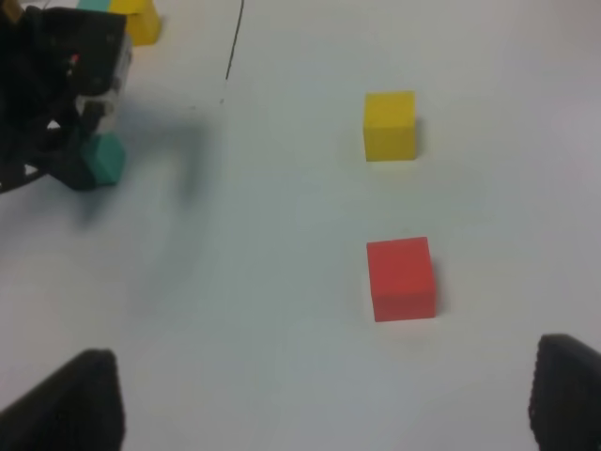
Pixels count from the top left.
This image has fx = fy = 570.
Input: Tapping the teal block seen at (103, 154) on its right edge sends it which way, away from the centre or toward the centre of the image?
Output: Away from the centre
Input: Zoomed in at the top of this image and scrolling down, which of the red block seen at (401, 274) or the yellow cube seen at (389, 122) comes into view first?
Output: The yellow cube
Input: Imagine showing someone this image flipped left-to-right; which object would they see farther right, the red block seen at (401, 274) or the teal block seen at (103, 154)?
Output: The teal block
